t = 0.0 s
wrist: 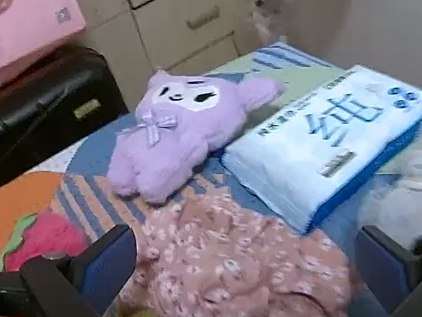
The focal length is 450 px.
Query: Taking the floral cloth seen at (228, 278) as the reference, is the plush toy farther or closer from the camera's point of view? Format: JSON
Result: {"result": "farther"}
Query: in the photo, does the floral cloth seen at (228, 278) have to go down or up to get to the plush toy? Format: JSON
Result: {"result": "up"}
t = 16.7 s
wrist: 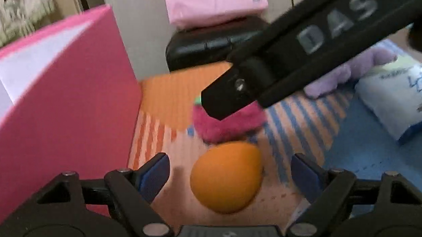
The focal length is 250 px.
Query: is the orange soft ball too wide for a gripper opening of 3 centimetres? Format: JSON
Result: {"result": true}
